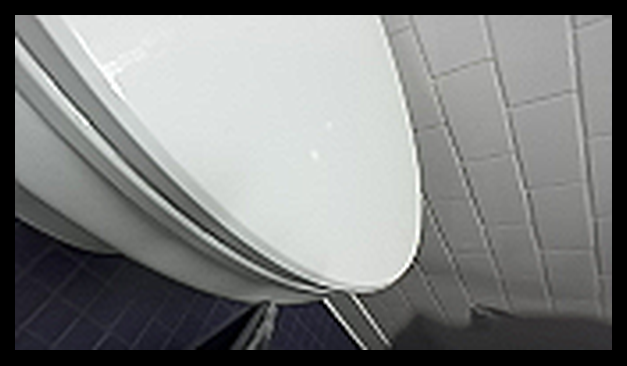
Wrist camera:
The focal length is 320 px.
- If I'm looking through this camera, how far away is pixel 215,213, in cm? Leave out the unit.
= 15.6
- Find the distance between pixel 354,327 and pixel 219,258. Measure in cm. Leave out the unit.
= 100.1
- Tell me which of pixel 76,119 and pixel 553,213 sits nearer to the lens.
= pixel 76,119
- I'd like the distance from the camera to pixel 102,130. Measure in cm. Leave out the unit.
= 13.0
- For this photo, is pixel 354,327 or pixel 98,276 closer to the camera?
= pixel 98,276
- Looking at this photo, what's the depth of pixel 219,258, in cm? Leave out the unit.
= 18.3
